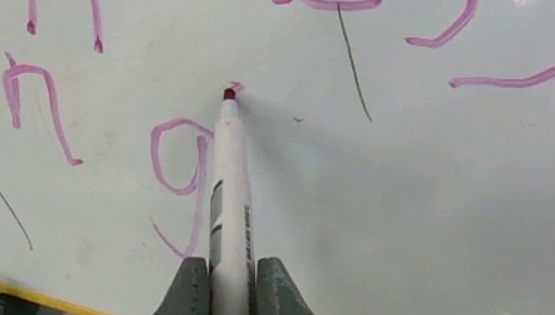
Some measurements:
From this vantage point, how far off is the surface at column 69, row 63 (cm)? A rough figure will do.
Maybe 20 centimeters.
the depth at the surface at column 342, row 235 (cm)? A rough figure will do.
It's 21 centimeters away.
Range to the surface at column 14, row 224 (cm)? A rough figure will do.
24 centimeters, roughly.
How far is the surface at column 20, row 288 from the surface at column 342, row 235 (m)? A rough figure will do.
My estimate is 0.14 meters.
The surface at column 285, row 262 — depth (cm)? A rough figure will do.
Roughly 22 centimeters.
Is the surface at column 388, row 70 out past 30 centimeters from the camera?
No.
